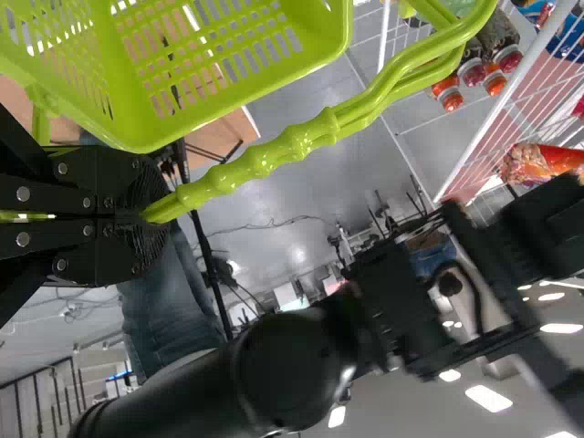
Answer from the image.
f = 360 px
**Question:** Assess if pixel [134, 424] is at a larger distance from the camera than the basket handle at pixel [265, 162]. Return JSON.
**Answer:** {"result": true}

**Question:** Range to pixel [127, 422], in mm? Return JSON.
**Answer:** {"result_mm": 231}

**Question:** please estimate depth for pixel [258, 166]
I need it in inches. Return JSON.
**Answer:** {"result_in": 6.6}

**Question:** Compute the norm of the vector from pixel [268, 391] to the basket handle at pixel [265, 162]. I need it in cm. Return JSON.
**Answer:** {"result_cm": 13.8}

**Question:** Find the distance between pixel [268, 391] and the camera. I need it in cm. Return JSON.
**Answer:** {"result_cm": 21.4}

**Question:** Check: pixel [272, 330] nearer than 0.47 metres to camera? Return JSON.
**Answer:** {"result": true}

